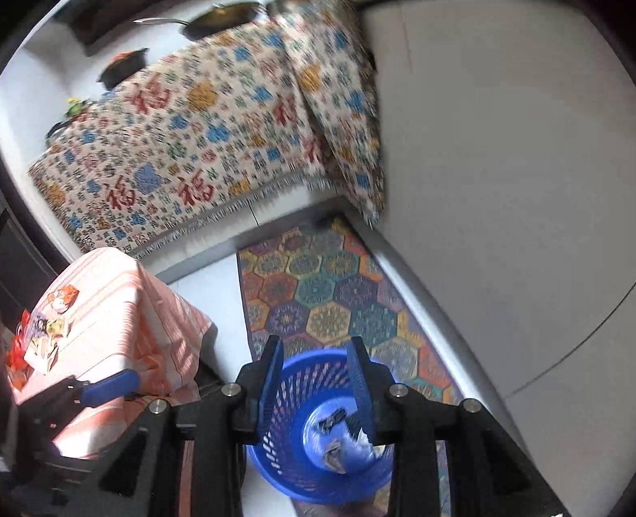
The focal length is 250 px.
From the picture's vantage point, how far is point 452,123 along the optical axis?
28.7 cm

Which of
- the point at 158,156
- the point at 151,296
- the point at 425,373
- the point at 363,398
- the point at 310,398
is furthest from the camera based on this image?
the point at 158,156

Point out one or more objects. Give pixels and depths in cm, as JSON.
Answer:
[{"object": "patterned cloth", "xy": [196, 158], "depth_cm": 65.5}, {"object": "orange striped cloth", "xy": [128, 320], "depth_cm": 23.7}]

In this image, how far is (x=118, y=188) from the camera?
58.6cm

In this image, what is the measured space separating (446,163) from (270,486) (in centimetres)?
76.0

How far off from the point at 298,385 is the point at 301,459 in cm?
18.9

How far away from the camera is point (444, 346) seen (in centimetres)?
56.1

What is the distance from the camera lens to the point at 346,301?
73.0cm

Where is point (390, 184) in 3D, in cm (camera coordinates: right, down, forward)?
(17.2, -17.9, 55.9)

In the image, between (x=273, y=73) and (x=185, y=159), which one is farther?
(x=185, y=159)

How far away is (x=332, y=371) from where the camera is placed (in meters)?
0.415

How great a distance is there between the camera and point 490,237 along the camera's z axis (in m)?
0.313

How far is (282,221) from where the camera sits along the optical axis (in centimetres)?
96.2

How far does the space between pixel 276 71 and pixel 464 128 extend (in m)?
0.571

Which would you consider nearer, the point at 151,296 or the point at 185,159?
the point at 151,296

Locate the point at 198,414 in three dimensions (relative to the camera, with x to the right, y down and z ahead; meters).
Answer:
(-0.040, 0.051, 0.064)

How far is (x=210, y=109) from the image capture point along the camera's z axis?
0.575 m

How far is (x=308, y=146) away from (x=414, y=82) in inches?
17.11
